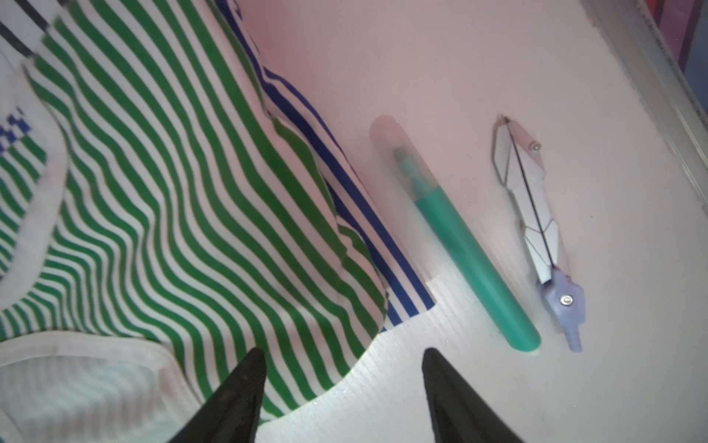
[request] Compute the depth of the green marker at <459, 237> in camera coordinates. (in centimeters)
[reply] 12.6 cm
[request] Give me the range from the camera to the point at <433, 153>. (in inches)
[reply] 5.2 in
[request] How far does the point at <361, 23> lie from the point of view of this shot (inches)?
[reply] 5.0 in
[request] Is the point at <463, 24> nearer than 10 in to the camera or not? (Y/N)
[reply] Y
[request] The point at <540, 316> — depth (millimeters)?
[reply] 138 mm
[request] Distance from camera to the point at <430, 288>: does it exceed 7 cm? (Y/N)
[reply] Y
